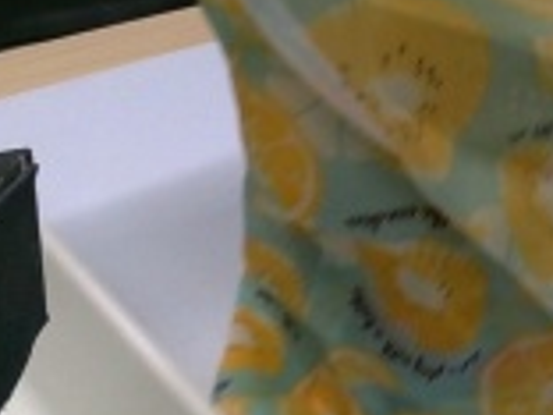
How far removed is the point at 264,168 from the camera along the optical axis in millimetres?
206

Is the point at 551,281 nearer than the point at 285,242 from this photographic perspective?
Yes

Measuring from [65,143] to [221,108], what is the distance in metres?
0.098

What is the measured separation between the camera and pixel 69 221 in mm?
377

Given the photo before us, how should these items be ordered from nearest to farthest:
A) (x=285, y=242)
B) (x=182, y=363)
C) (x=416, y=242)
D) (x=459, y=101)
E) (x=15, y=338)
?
(x=15, y=338), (x=459, y=101), (x=416, y=242), (x=285, y=242), (x=182, y=363)

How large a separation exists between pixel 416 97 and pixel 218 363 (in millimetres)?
177

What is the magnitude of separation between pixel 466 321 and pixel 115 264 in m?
0.191

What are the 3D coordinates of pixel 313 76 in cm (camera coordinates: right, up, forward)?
(0.8, 2.9, 17.2)

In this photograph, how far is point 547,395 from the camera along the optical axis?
0.238 metres

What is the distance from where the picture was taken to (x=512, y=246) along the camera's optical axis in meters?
0.189

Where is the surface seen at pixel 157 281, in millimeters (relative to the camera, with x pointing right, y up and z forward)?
(-54, -34, 350)

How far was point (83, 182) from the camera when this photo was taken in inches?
15.89

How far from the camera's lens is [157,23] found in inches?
23.14

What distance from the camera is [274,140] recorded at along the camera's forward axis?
0.647 feet

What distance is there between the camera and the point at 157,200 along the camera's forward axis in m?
0.397

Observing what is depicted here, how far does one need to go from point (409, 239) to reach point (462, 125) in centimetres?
3.7

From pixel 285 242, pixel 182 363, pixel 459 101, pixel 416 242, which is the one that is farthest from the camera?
pixel 182 363

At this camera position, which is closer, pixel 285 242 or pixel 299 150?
pixel 299 150

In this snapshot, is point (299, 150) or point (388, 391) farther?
point (388, 391)

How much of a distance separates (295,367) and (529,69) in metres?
0.149

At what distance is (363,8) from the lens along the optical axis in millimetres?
164

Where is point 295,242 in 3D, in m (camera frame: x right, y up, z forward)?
(0.006, -0.011, 0.232)

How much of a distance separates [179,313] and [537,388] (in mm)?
158
